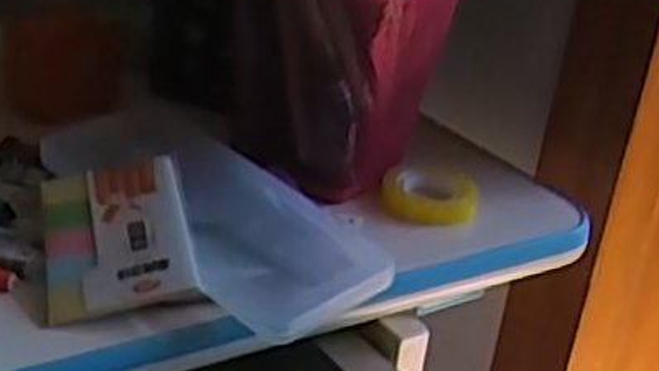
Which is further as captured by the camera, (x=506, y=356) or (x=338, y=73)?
(x=506, y=356)

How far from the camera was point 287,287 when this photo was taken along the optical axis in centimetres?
40.1

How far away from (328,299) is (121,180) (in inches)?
4.18

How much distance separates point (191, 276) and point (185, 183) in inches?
2.13

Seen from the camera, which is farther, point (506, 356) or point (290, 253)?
point (506, 356)

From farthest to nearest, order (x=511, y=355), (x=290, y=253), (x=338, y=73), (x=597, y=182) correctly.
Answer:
(x=511, y=355), (x=597, y=182), (x=338, y=73), (x=290, y=253)

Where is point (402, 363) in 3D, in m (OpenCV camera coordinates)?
(0.038, 0.092, 0.543)

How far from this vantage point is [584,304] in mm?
606

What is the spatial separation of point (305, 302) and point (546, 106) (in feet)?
0.853

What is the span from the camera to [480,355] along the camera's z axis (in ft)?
2.250

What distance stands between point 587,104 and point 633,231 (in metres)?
0.080

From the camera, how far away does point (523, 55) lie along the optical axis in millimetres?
606

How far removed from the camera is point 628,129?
564 mm

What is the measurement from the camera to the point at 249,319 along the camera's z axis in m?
0.392

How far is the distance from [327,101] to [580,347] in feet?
0.805

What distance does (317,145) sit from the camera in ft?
1.622

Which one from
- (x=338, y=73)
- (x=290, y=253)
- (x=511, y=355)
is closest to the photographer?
(x=290, y=253)

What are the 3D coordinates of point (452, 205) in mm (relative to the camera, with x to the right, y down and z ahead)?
(60, 10, 514)

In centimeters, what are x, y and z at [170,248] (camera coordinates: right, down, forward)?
(-6.2, 2.4, 40.3)

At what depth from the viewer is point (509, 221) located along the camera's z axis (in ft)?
1.687

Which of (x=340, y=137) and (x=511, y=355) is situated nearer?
(x=340, y=137)

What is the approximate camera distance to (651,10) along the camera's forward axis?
1.773 ft

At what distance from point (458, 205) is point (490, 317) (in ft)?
0.602
